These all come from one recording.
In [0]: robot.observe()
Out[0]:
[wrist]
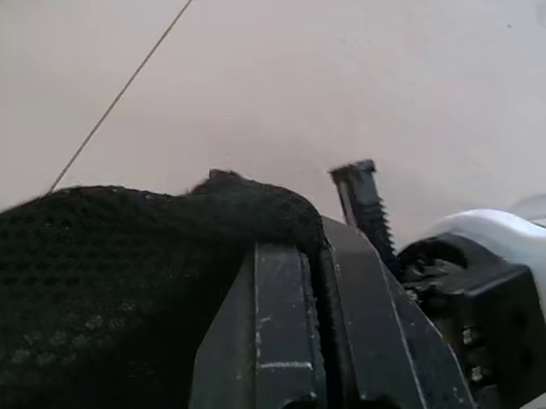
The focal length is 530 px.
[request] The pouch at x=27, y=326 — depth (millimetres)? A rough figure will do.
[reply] roughly 98 millimeters
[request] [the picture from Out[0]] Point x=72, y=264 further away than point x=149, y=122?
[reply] no
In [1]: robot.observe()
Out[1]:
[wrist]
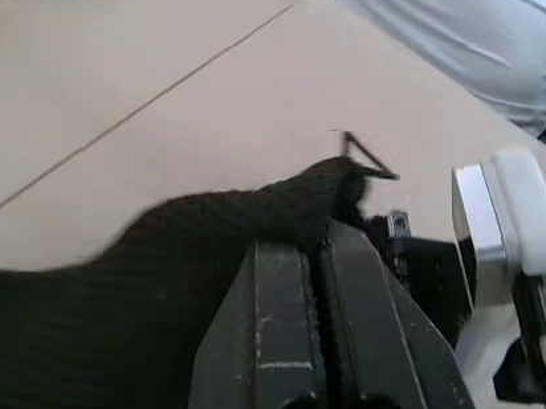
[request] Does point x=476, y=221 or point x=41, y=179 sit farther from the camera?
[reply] point x=41, y=179
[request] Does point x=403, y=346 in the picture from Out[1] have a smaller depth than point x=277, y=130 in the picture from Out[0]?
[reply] yes
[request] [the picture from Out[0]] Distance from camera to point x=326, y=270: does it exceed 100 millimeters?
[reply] no
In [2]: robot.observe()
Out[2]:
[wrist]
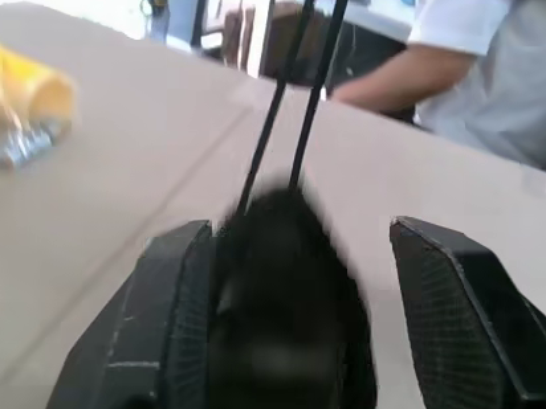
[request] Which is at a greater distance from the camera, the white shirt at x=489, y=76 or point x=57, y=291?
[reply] the white shirt at x=489, y=76
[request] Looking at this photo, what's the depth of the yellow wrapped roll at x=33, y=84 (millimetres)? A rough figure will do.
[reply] roughly 408 millimeters
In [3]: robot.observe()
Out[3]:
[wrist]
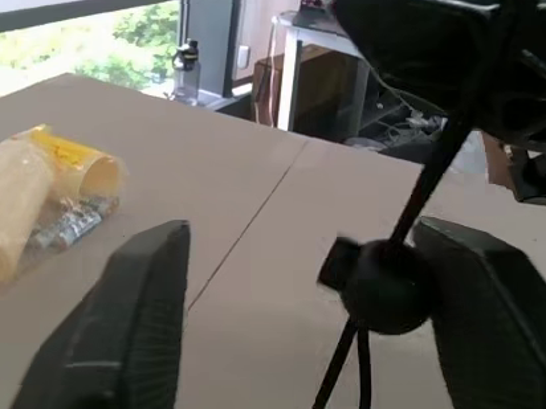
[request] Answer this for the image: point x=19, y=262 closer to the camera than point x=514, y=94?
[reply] no
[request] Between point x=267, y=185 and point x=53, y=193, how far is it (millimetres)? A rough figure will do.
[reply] roughly 220 millimeters
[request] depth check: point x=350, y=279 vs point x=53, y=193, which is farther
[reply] point x=53, y=193
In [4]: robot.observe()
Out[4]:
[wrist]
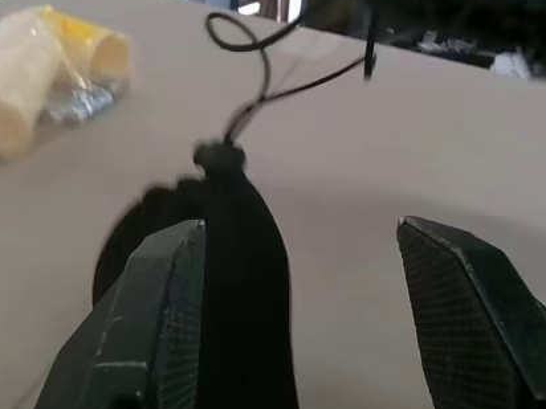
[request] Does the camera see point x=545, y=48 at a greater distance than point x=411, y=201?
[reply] no
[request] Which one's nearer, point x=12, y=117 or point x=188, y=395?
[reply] point x=188, y=395
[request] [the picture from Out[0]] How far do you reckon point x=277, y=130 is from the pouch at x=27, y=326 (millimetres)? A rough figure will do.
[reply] roughly 263 millimeters
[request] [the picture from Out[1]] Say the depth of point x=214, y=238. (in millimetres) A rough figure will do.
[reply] roughly 94 millimeters
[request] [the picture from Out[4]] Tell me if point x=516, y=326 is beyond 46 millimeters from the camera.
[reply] yes
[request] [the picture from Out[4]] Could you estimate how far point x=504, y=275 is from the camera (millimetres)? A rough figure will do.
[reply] roughly 74 millimeters
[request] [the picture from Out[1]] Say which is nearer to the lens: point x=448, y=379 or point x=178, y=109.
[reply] point x=448, y=379
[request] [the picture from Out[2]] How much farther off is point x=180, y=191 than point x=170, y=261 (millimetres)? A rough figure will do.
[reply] roughly 347 millimeters
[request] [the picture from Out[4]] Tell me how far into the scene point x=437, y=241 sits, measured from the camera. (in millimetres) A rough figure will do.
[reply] roughly 86 millimeters
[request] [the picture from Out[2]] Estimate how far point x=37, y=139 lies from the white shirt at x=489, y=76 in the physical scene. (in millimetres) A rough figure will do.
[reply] roughly 750 millimeters
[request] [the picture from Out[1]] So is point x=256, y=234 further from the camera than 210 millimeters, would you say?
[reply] no
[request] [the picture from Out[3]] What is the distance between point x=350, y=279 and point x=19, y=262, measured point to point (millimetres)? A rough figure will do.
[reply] roughly 361 millimeters
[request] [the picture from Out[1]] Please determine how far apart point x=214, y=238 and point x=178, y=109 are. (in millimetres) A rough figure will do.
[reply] roughly 260 millimeters
